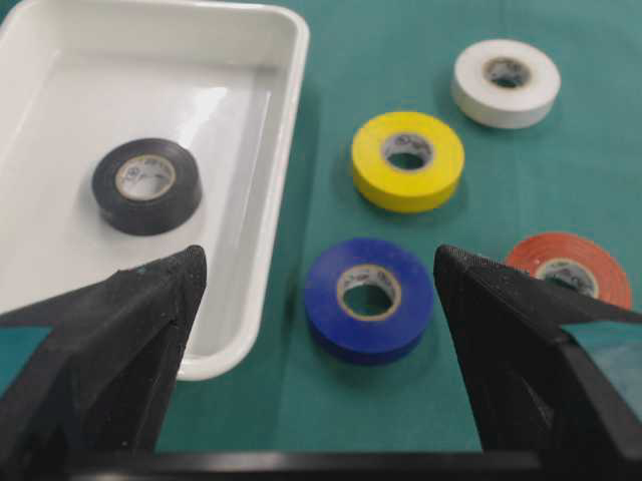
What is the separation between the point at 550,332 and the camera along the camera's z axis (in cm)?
9.9

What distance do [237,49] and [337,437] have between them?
12.02 inches

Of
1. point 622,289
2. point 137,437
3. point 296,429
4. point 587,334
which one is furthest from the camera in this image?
point 622,289

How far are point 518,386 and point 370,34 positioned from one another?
0.444m

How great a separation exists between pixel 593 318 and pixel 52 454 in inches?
3.40

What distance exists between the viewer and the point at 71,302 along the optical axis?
0.387 feet

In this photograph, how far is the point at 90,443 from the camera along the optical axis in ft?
0.389

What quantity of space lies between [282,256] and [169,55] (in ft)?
0.679

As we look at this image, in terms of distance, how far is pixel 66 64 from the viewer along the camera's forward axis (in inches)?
19.68

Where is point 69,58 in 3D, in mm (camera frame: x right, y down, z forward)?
(-192, -141, 504)

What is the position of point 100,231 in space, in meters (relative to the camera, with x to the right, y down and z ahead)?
(-0.136, -0.002, 0.410)

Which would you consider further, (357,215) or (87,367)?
(357,215)

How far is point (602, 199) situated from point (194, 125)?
0.949 feet

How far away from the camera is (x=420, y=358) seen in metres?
0.364

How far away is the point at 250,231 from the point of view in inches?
15.59

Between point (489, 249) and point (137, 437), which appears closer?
point (137, 437)

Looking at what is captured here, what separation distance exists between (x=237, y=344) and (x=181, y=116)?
21.3cm

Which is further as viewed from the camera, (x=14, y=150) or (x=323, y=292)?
(x=14, y=150)

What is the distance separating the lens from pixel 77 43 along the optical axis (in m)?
0.505

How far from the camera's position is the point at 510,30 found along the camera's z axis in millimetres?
529

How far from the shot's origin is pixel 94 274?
392 mm

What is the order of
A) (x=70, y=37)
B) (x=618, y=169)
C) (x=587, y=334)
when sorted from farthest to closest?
(x=70, y=37)
(x=618, y=169)
(x=587, y=334)

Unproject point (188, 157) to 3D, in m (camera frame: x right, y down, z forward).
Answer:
(-0.081, -0.051, 0.417)
